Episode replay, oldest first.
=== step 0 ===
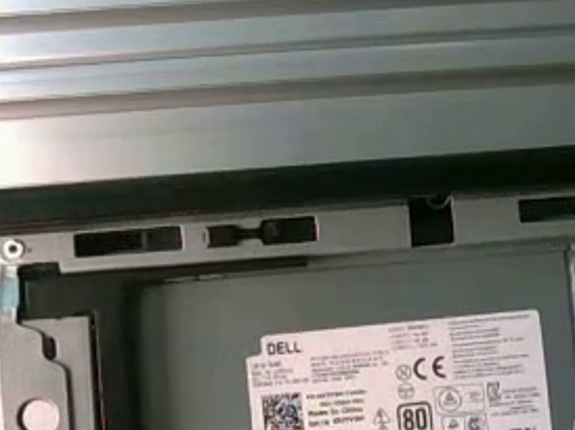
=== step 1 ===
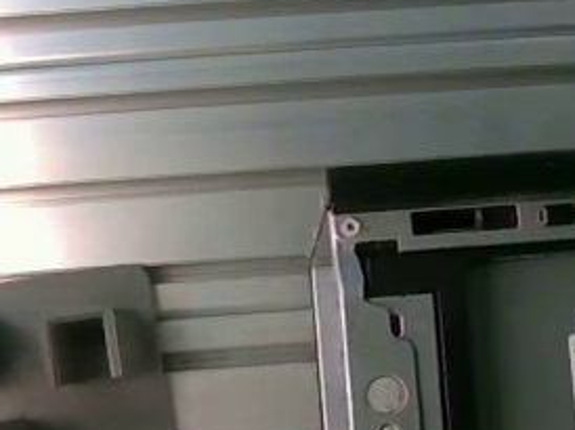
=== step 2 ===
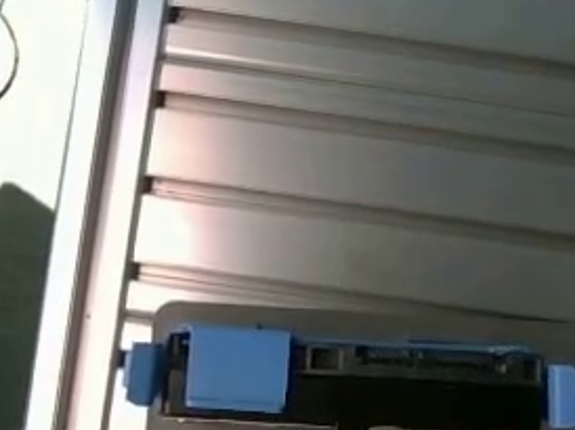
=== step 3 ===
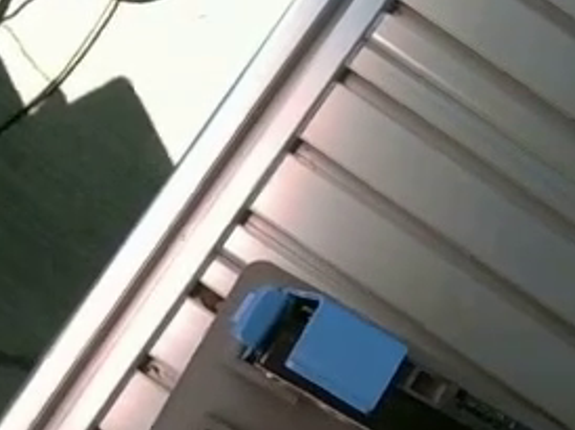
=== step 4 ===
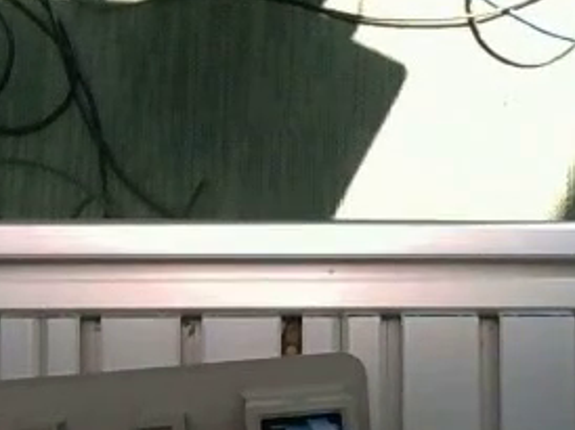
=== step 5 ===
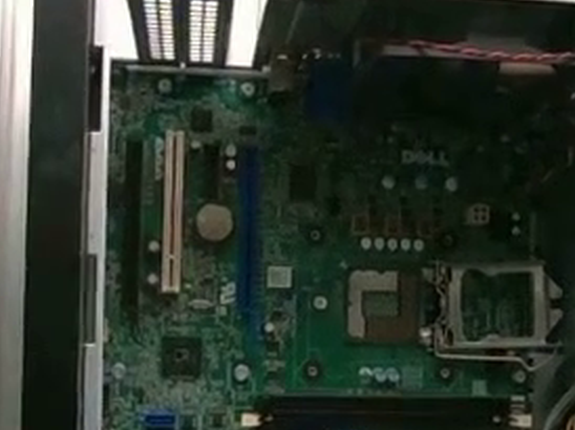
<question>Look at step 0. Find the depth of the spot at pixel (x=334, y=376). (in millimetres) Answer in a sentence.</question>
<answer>It's about 213 mm away.</answer>
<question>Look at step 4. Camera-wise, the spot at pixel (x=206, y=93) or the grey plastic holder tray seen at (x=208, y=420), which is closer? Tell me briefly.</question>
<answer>The grey plastic holder tray seen at (x=208, y=420).</answer>
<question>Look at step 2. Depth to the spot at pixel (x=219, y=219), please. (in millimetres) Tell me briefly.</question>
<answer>Looks like 380 mm.</answer>
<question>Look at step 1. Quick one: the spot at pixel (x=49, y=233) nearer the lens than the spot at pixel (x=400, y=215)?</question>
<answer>No</answer>
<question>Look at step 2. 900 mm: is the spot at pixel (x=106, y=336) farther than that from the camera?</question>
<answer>No</answer>
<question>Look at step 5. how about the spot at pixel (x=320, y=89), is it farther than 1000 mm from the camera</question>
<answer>No</answer>
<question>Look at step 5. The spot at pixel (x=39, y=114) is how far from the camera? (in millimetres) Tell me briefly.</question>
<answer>Roughly 296 mm from the viewpoint.</answer>
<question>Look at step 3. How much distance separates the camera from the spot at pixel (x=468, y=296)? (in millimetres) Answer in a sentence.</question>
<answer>I'd estimate 374 mm.</answer>
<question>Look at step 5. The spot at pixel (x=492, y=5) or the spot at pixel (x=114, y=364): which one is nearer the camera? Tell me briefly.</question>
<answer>Should be the spot at pixel (x=492, y=5).</answer>
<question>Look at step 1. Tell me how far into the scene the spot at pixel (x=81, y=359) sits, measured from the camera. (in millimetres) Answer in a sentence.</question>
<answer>It's about 347 mm away.</answer>
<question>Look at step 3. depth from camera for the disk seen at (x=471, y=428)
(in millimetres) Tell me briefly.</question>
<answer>215 mm or so.</answer>
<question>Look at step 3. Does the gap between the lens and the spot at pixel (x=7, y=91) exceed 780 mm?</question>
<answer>Yes</answer>
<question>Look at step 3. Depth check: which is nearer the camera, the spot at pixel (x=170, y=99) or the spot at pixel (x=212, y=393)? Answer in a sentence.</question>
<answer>It's the spot at pixel (x=212, y=393).</answer>
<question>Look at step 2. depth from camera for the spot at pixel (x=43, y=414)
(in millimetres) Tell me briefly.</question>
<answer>About 365 mm.</answer>
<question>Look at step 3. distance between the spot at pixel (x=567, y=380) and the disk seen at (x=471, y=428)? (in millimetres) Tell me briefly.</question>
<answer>Estimated: 173 mm.</answer>
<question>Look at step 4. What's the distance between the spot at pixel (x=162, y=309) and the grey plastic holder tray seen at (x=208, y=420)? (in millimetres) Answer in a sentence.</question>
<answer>I get 48 mm.</answer>
